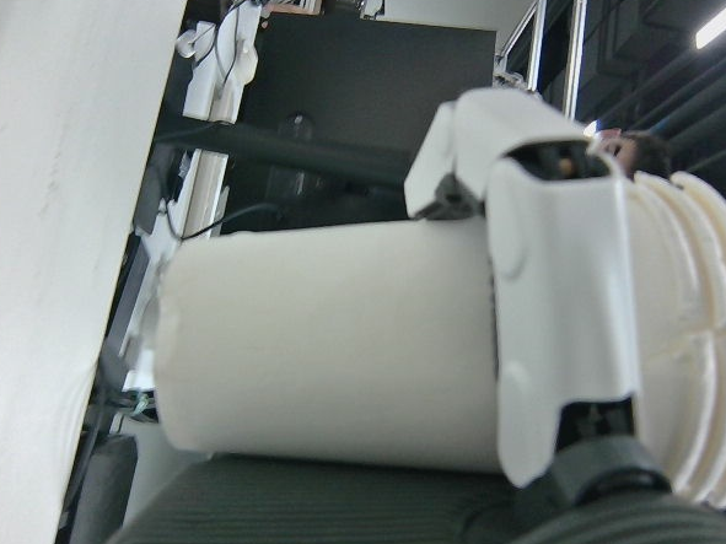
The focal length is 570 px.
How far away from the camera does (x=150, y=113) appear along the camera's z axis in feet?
1.460

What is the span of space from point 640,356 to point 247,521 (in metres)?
0.072

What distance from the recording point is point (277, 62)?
2.493ft

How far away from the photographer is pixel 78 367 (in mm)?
390

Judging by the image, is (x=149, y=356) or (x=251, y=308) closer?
(x=251, y=308)

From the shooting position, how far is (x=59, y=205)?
32.6cm

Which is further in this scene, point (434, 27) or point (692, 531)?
point (434, 27)

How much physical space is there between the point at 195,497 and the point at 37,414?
29.4 cm

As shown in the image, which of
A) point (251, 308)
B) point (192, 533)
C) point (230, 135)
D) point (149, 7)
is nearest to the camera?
point (192, 533)

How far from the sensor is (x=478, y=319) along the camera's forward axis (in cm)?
10.6

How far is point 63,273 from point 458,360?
12.34 inches

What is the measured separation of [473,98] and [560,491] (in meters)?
0.068

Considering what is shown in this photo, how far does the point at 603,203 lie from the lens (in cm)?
8.2

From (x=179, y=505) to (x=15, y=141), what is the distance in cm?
24.2

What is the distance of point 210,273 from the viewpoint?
0.122 meters

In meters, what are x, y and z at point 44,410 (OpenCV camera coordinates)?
(-0.200, 0.087, 0.353)

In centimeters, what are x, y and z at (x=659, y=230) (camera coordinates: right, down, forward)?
(5.2, -0.7, 10.0)

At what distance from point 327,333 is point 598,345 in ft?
0.164

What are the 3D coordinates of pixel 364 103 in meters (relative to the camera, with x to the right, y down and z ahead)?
(0.001, -0.215, 0.733)

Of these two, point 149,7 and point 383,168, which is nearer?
point 149,7

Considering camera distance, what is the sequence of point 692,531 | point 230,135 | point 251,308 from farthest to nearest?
point 230,135 > point 251,308 > point 692,531

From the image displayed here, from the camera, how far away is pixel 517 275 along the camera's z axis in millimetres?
88

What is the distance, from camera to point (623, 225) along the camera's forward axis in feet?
0.274
